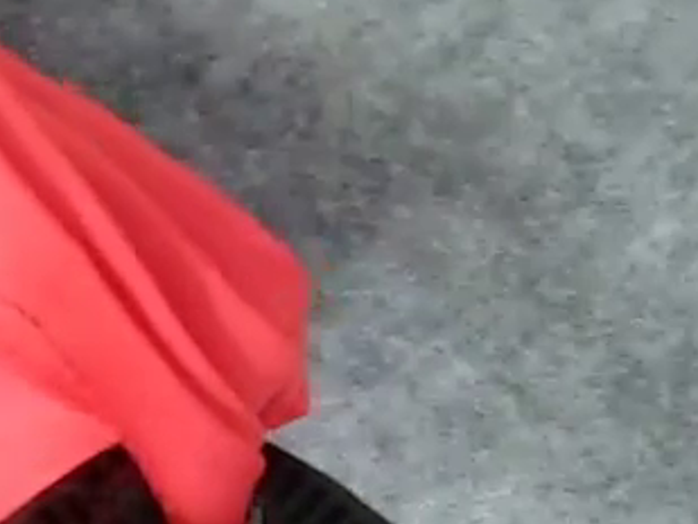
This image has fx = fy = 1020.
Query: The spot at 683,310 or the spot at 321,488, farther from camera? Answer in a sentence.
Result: Of the spot at 683,310 and the spot at 321,488, the one sitting further away is the spot at 683,310.
